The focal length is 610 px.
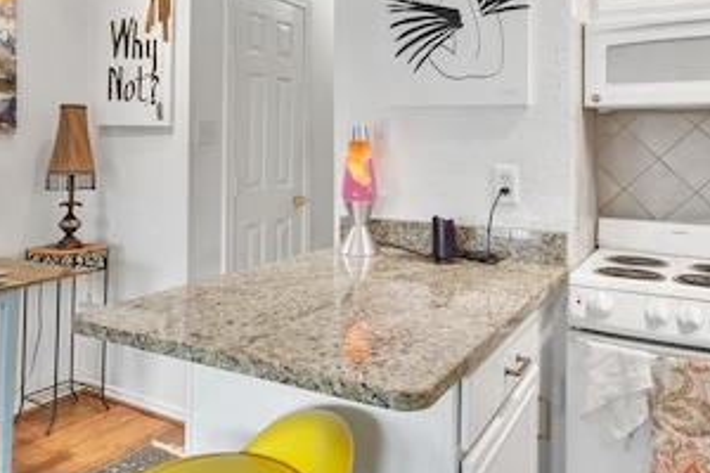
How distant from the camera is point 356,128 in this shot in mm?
2111

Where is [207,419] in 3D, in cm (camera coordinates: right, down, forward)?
(-30, 35, 132)

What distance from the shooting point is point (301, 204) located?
3.79 metres

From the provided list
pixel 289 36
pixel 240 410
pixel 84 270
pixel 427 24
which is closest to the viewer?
pixel 240 410

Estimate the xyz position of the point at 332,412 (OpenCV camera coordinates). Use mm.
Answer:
(-39, 307, 1180)

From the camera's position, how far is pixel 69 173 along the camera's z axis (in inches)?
113

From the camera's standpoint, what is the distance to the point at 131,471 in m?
2.62

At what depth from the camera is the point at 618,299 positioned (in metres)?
1.66

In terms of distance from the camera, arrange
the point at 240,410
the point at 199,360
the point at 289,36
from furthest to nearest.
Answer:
the point at 289,36
the point at 240,410
the point at 199,360

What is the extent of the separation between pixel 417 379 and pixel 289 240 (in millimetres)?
2813

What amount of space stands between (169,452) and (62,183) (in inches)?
55.0

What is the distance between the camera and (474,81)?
1.92m

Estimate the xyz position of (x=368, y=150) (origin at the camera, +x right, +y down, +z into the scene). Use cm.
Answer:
(5, -30, 203)

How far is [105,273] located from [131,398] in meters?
0.64

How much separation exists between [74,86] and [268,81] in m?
1.01

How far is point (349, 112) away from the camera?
7.23 feet

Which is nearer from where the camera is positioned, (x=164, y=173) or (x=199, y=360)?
(x=199, y=360)

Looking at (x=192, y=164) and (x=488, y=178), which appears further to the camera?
(x=192, y=164)

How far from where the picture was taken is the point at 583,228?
2.02 metres

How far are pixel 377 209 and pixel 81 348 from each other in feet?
6.39

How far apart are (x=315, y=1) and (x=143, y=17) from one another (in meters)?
1.24

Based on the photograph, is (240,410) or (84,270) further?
(84,270)

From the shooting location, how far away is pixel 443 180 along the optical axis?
2.07m
